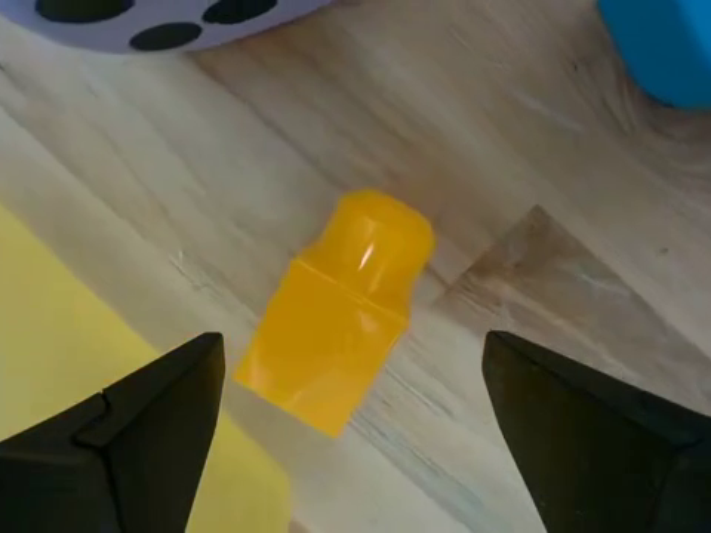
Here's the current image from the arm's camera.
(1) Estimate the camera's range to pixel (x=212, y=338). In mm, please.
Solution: 99mm
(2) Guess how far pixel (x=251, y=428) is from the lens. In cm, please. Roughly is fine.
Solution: 16cm
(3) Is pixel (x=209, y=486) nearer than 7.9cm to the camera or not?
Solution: nope
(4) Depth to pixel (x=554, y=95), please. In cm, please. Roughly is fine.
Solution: 12cm
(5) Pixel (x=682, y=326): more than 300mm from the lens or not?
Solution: nope
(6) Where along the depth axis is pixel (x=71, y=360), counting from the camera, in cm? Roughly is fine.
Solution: 13cm
